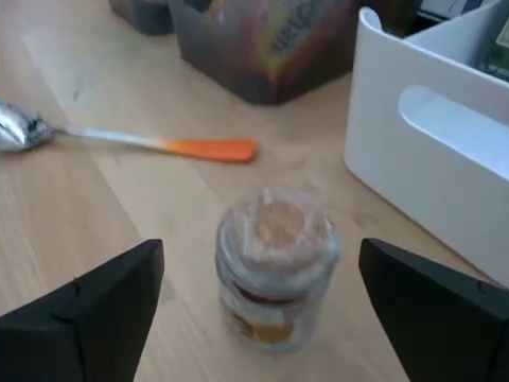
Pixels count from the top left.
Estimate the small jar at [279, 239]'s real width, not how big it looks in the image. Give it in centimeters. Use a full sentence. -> A grasp on the small jar at [279, 239] requires a jaw opening of about 3.5 centimeters.
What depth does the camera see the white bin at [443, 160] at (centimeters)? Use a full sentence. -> The estimated depth of the white bin at [443, 160] from the camera is 13.6 centimeters.
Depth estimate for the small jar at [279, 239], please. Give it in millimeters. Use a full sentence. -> Measured from the camera, the small jar at [279, 239] is 101 millimeters away.
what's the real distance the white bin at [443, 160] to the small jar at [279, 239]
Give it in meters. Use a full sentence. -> In the real scene, the white bin at [443, 160] and the small jar at [279, 239] are separated by 0.084 meters, point to point.
